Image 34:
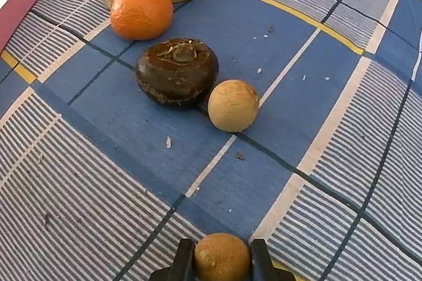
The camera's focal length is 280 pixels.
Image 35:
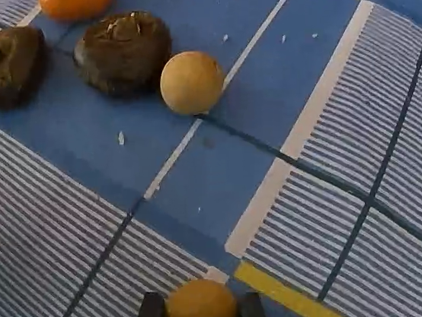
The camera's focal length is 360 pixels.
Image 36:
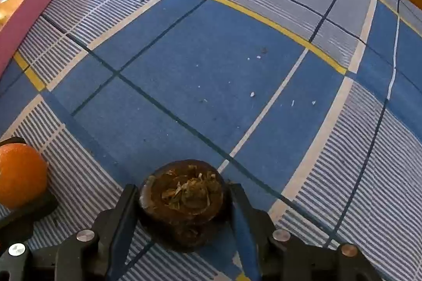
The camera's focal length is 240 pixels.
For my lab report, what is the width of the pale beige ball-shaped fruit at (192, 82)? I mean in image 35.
26 mm.
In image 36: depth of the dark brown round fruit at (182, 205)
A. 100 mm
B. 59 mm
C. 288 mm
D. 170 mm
A
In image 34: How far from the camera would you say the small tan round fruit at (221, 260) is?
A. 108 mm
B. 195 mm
A
